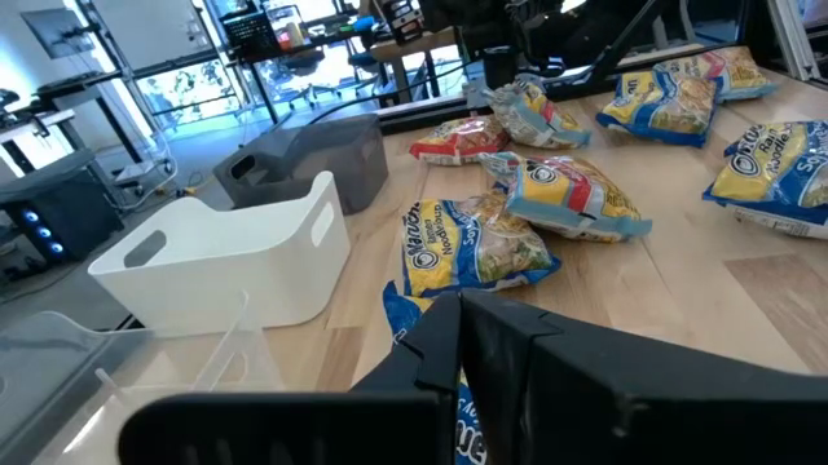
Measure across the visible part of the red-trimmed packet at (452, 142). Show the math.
Physical size: about 13.0 cm
Endpoints: (410, 151), (505, 132)
Apparent size = sqrt((505 - 410)^2 + (151 - 132)^2) = 97 px
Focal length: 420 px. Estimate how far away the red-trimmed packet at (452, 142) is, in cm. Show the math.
Distance from the camera = focal length * physical size / apparent size = 420 * 13.0 / 97 = 56.3 cm
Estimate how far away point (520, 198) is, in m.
0.335
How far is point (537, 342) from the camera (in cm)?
6.2
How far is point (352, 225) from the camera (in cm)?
49.3
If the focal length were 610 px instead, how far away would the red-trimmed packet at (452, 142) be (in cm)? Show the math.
Distance from the camera = focal length * physical size / apparent size = 610 * 13.0 / 97 = 81.8 cm
